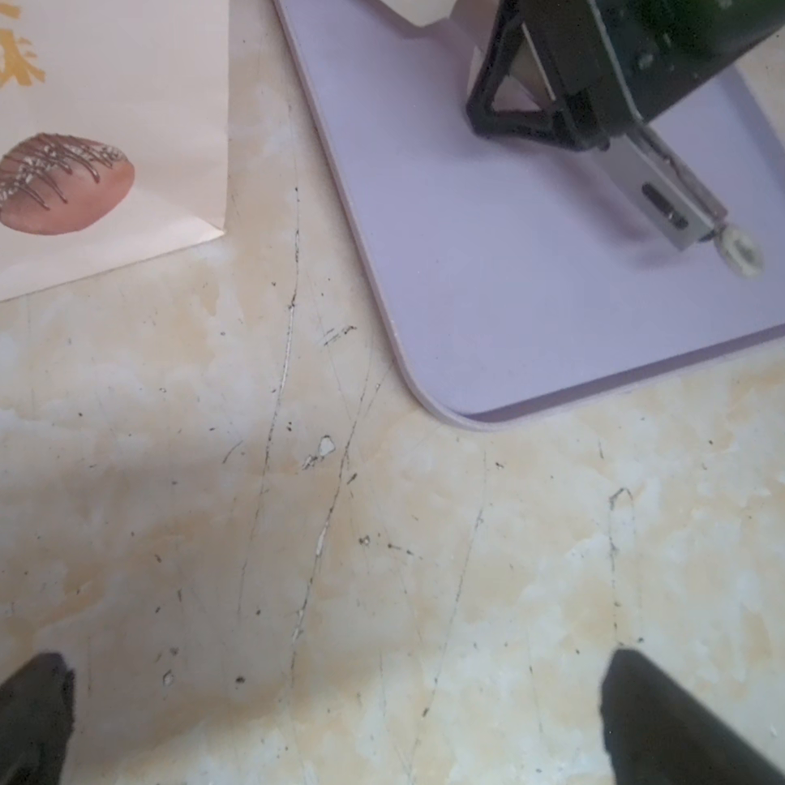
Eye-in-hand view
Say whether the lilac tray at column 543, row 303 is less than 0.5 metres from the pincer tips. Format: JSON -> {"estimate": true}
